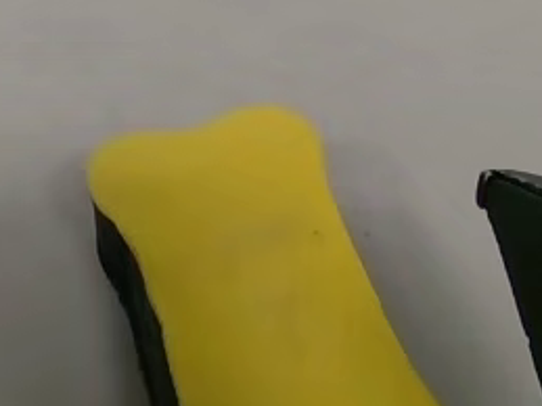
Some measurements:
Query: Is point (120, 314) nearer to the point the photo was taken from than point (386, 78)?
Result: Yep.
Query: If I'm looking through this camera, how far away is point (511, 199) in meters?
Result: 0.104 metres.
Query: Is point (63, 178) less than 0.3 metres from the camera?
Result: Yep.
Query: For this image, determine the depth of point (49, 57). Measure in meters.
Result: 0.156 metres.
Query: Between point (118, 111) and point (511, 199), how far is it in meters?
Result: 0.074 metres.
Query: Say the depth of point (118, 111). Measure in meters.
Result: 0.149 metres.
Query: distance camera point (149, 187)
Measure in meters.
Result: 0.124 metres.
